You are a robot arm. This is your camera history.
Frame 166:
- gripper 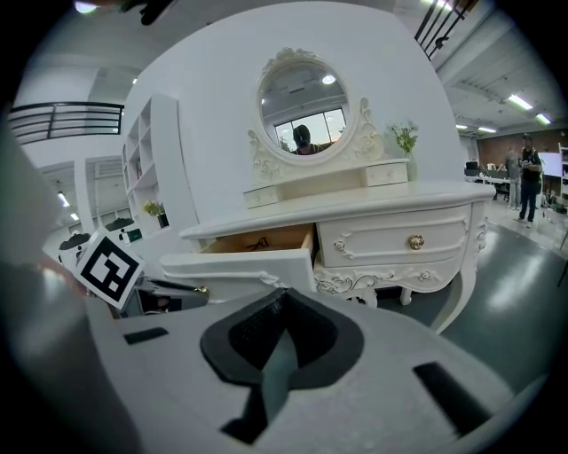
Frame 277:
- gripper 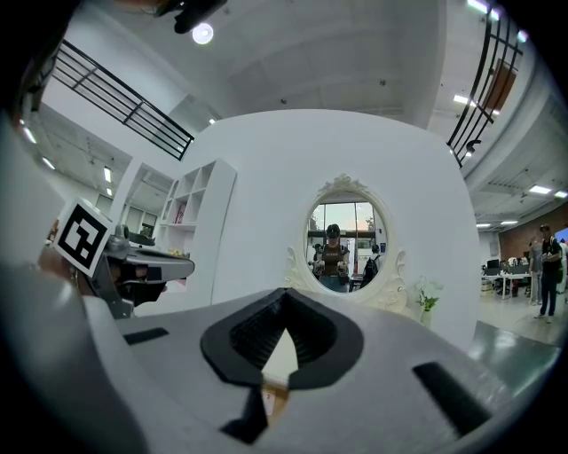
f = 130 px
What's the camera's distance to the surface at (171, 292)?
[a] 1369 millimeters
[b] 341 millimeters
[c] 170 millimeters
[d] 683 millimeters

d

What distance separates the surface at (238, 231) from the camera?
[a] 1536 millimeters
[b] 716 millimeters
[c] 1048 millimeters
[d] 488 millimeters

c

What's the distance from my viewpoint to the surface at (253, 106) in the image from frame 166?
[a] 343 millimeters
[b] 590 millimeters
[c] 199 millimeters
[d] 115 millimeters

b

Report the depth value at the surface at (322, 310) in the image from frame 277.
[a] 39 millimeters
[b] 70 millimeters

b

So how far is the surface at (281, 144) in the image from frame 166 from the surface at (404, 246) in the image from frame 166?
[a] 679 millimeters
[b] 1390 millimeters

a

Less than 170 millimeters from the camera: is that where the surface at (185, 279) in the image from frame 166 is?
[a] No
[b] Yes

a

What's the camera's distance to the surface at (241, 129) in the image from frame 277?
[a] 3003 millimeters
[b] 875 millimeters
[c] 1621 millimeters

c

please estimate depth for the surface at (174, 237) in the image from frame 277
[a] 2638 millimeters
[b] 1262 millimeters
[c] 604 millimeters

b

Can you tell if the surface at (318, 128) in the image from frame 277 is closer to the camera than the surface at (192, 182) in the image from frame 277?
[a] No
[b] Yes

b

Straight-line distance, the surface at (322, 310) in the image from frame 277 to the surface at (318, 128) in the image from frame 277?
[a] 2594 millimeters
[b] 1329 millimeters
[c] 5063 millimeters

b

